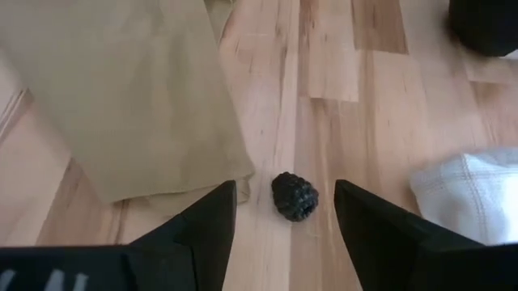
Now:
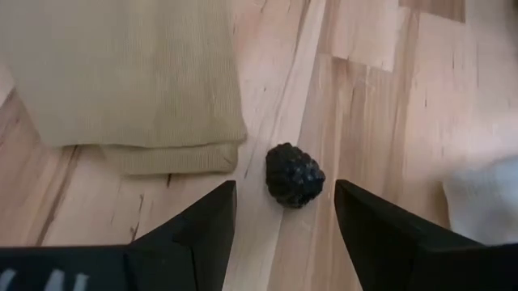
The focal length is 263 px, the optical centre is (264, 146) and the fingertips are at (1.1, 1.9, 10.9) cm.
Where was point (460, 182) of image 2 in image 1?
[420, 181]
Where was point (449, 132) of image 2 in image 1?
[410, 142]
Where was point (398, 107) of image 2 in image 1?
[367, 129]
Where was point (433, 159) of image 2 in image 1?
[402, 167]
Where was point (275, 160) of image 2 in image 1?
[278, 186]
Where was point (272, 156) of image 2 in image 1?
[276, 183]
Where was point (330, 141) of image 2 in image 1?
[319, 165]
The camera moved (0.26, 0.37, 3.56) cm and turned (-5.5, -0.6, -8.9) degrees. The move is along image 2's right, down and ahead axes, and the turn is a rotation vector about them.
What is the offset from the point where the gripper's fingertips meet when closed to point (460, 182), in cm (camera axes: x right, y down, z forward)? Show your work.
Same point in image 1: (420, 181)
Lens distortion: small
With the camera's turn undone = (420, 181) rotated by (5.5, 0.6, 8.9) degrees = (416, 179)
Disparity in x = 416 - 460 = -44 px
Pixels from centre = 416 - 264 = 152 px
Depth = (focal length · move right - pixels from centre · move ahead) / disparity = (263 · 0.26 - 152 · 3.56) / (-44) = (68.38 - 541.12) / (-44) = -472.74 / (-44) = 10.7 cm
Right of the camera = (x - centre x) · depth / focal length = (460 - 264) · 10.7 / 263 = 8.0 cm
Down from the camera = (y - centre y) · depth / focal length = (182 - 146) · 10.7 / 263 = 1.5 cm
From the fingertips = (right, down, depth) - fingertips = (8.0, 1.5, 10.7) - (1.1, 1.9, 10.9) = (6.9, -0.4, -0.2) cm
Between the fingers? no
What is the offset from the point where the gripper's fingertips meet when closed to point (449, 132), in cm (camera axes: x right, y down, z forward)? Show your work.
Same point in image 1: (410, 142)
Lens distortion: small
With the camera's turn undone = (410, 142) rotated by (5.5, 0.6, 8.9) degrees = (415, 140)
Disparity in x = 415 - 449 = -34 px
Pixels from centre = 415 - 264 = 151 px
Depth = (focal length · move right - pixels from centre · move ahead) / disparity = (263 · 0.26 - 151 · 3.56) / (-34) = (68.38 - 537.56) / (-34) = -469.18 / (-34) = 13.8 cm
Right of the camera = (x - centre x) · depth / focal length = (449 - 264) · 13.8 / 263 = 9.7 cm
Down from the camera = (y - centre y) · depth / focal length = (132 - 146) · 13.8 / 263 = -0.7 cm
From the fingertips = (right, down, depth) - fingertips = (9.7, -0.7, 13.8) - (1.1, 1.9, 10.9) = (8.6, -2.6, 2.9) cm
Between the fingers? no
